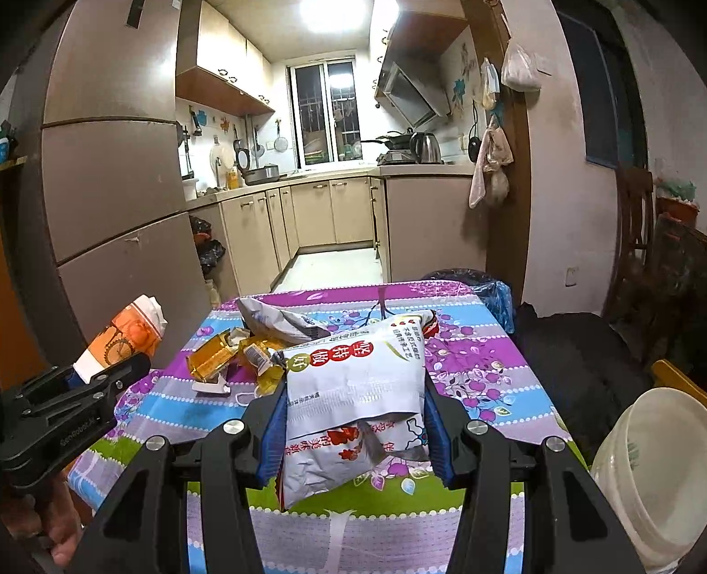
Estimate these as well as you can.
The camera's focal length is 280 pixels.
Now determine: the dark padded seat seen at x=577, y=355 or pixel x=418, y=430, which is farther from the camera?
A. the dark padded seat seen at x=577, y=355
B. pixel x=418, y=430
A.
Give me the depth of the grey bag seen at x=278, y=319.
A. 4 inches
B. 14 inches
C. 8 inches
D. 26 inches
B.
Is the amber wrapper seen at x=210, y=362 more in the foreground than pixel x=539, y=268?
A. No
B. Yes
B.
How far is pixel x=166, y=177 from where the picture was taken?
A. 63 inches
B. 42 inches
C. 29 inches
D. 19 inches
C.
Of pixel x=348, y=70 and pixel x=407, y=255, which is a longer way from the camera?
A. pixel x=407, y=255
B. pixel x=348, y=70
B.
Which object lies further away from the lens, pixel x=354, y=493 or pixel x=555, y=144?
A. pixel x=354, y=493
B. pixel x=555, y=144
B.
